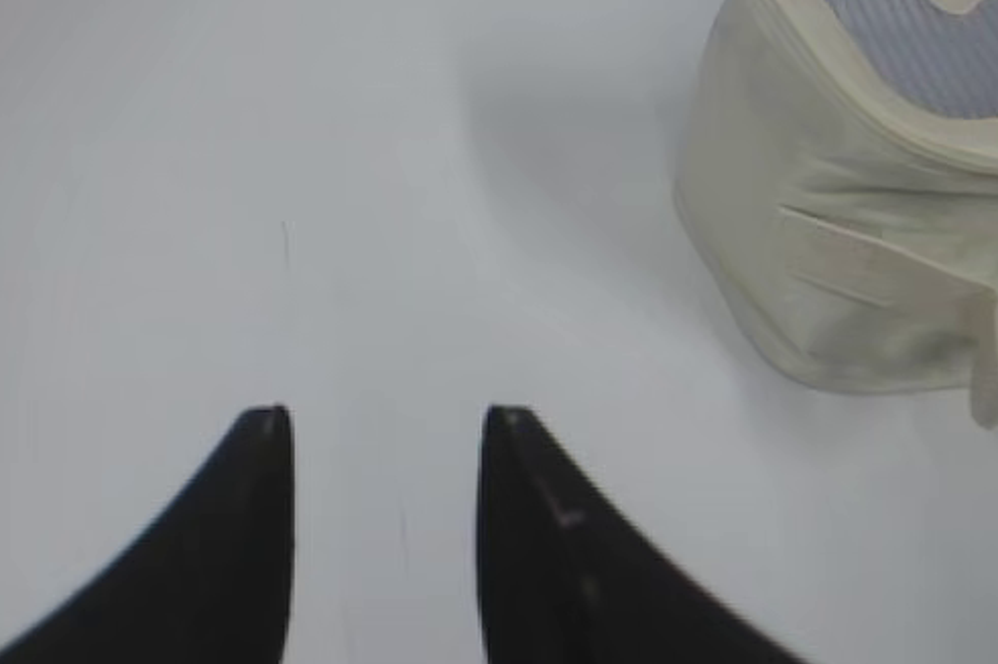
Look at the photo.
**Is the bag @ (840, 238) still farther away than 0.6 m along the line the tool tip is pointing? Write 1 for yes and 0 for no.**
0

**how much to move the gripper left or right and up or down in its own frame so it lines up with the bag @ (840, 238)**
16.6 cm to the right, then 6.6 cm down

